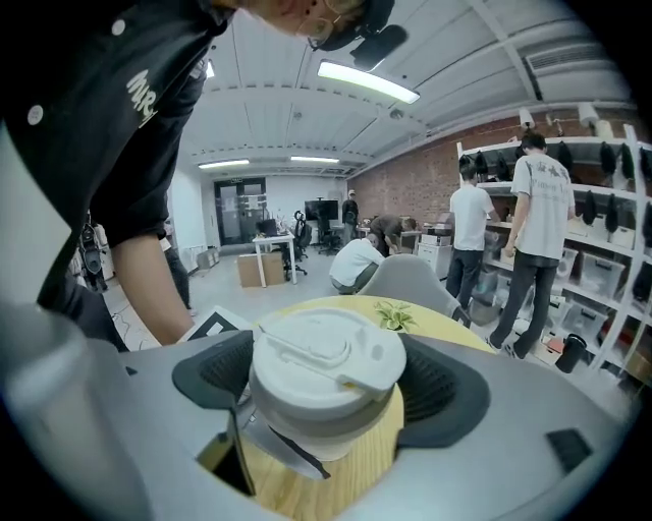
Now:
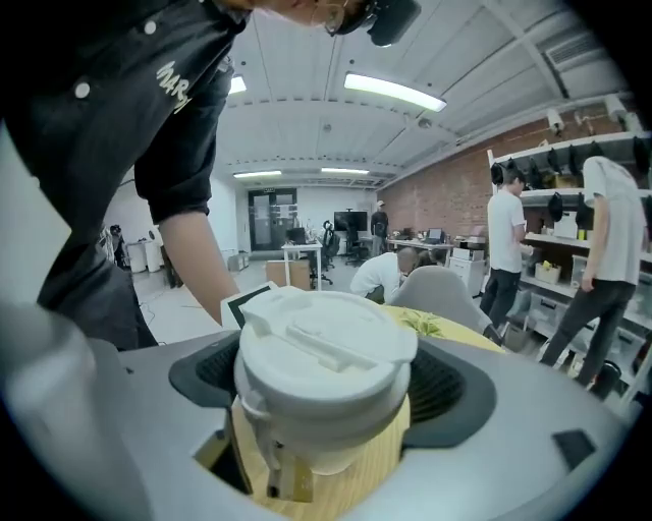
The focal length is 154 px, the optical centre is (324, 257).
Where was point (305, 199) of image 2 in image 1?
[274, 189]
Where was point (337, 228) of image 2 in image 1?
[308, 218]
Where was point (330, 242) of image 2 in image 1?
[302, 233]
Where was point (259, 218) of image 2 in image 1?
[227, 210]
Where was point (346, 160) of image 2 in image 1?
[317, 148]
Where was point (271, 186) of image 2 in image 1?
[238, 176]
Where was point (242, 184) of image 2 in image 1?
[208, 175]
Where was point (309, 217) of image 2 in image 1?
[279, 207]
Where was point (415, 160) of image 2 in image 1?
[385, 149]
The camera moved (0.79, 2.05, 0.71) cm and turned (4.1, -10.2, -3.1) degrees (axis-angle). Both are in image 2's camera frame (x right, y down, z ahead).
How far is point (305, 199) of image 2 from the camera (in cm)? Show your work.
Match in image 1: (274, 189)
Lens distortion: small
Without the rotation = (274, 189) rotated by (-4.1, 10.2, 3.1) degrees = (307, 202)
Shift in y = 202 - 199 = 3 px, too small to triangulate
Depth by eye ≈ 500.0 cm
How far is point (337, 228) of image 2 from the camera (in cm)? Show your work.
Match in image 1: (308, 218)
Lens distortion: small
Without the rotation = (308, 218) rotated by (-4.1, 10.2, 3.1) degrees = (337, 230)
Shift in y = 230 - 228 = 2 px, too small to triangulate
Depth by eye ≈ 519.2 cm
